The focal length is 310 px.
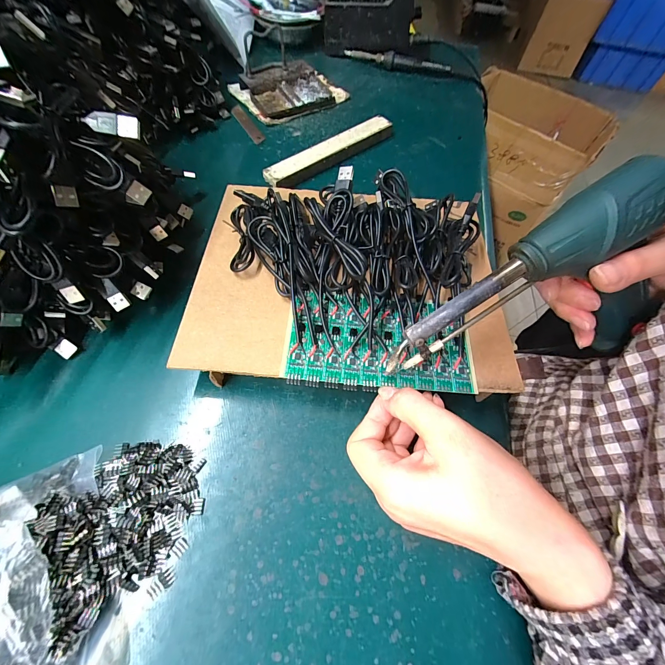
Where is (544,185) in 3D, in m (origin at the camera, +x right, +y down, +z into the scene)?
(0.678, -0.471, 1.001)

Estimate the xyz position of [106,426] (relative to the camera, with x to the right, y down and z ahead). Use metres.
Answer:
(-0.169, 0.070, 0.234)

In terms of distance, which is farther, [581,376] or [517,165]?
[517,165]

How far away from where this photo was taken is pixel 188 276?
301 millimetres

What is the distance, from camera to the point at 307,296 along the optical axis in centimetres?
25.6

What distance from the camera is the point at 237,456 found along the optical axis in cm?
22.8

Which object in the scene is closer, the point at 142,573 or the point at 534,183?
the point at 142,573

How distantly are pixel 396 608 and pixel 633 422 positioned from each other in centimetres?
19.8

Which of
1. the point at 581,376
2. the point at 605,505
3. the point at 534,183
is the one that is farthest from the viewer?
the point at 534,183

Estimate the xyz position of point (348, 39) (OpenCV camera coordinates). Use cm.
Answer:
(2.7, -50.1, 53.5)

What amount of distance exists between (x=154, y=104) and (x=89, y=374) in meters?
0.363

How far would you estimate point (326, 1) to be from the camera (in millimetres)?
507

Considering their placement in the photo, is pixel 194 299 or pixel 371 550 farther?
pixel 194 299

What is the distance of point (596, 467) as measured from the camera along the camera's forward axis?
23.1 cm

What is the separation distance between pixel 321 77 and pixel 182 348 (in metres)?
0.513

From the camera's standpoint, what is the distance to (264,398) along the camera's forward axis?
0.252 metres

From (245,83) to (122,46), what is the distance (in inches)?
6.81

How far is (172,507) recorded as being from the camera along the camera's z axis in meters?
0.206

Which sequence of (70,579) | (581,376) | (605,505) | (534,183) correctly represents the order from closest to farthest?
(70,579), (605,505), (581,376), (534,183)

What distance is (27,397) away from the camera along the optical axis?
0.794 ft

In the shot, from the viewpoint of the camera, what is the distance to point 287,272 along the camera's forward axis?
0.258m

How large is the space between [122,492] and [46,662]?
3.07 inches

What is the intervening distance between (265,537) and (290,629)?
0.049 metres
